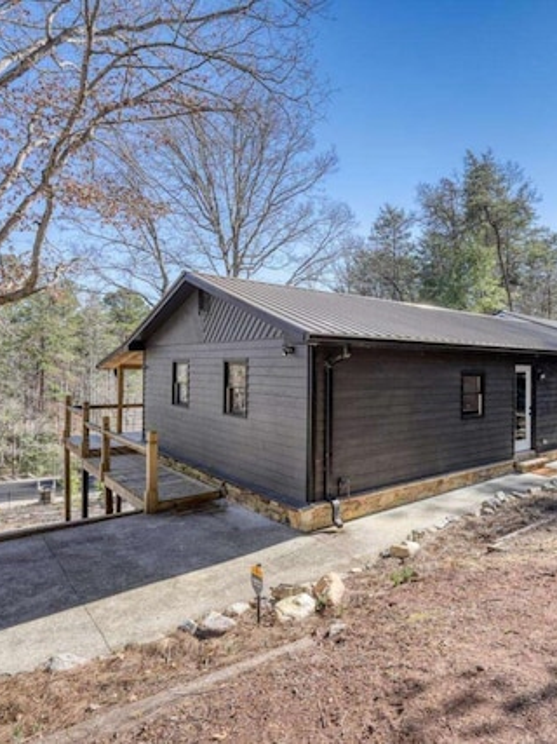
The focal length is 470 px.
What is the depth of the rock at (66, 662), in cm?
304.7
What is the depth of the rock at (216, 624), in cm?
339.9
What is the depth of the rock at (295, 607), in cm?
355.6
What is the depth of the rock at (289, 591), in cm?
403.1
